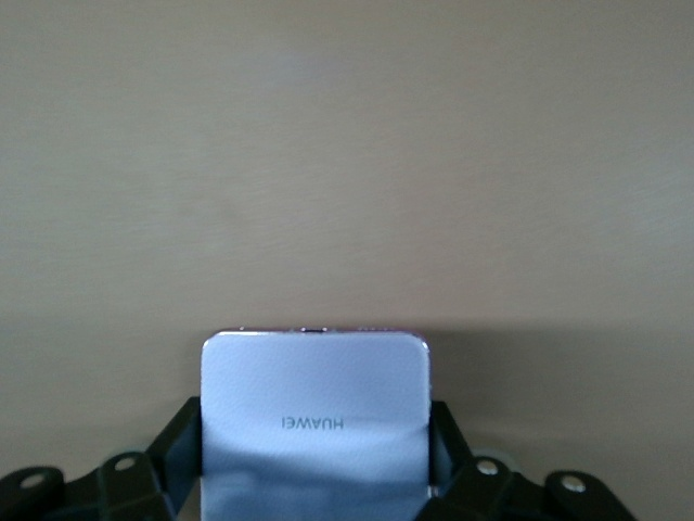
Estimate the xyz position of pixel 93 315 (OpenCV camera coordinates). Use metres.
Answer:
(-0.094, 0.019, 0.152)

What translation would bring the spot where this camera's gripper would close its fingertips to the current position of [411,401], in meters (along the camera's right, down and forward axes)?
(0.030, -0.017, -0.034)

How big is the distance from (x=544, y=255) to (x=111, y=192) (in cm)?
16.2

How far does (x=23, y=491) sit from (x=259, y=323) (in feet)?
0.252

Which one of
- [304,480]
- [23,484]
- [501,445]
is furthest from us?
[501,445]

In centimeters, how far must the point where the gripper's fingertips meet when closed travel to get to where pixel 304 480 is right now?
3.6

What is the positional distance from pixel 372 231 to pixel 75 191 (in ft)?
0.366

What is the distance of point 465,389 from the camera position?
0.152 m

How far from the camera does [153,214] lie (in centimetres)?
15.4

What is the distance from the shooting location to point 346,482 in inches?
5.08

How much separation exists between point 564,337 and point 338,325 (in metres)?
0.083

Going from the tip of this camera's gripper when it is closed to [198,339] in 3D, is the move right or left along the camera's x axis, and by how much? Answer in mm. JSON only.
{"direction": "left", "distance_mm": 44}

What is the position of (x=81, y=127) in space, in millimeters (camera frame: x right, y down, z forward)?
(-100, -50, 156)

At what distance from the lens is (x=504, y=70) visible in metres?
0.157

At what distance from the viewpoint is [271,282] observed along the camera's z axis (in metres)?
0.154

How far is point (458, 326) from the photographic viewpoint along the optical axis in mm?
153

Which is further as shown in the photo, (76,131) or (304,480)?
(76,131)

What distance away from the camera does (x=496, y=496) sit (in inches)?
3.82

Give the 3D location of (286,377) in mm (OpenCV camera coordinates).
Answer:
(-19, 36, 130)

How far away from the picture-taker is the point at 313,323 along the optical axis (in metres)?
0.153

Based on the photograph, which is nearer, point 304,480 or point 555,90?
point 304,480

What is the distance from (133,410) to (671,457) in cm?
19.6

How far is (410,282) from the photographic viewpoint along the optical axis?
0.505 ft

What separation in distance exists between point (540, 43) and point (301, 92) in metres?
0.092

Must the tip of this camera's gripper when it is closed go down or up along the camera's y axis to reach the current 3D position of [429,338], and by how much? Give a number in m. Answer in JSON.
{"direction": "up", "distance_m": 0.032}

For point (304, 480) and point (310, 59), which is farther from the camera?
point (310, 59)

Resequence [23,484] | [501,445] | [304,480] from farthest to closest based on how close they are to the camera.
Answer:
[501,445], [304,480], [23,484]
